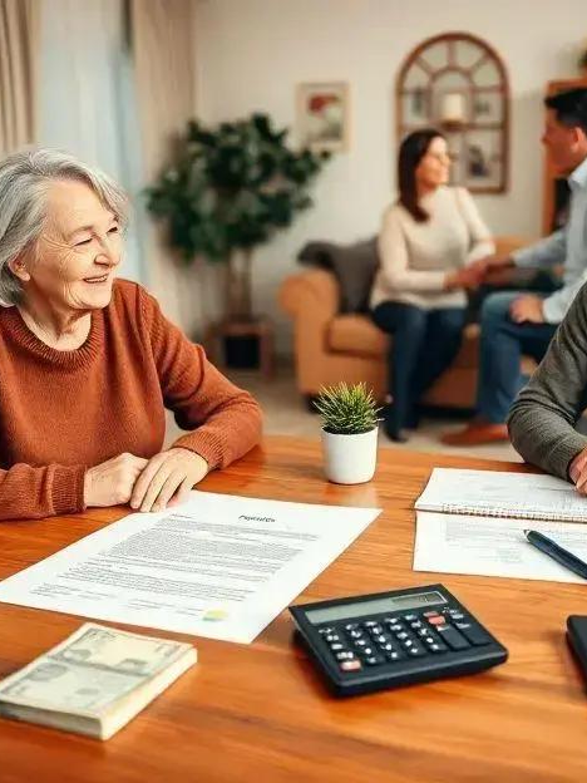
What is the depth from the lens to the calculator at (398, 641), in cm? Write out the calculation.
Edge pixels: (305, 656), (485, 627)
Physical size across the view: about 15.8 cm
Apparent size = sqrt((485 - 305)^2 + (656 - 627)^2) = 182 px
Focal length: about 910 px
Distance from the camera = focal length * physical size / apparent size = 910 * 15.8 / 182 = 79.0 cm
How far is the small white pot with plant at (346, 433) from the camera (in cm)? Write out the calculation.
Edge pixels: (341, 383), (360, 484)
Physical size across the view: about 14.2 cm
Apparent size = sqrt((360 - 341)^2 + (484 - 383)^2) = 103 px
Distance from the camera = focal length * physical size / apparent size = 910 * 14.2 / 103 = 125.5 cm
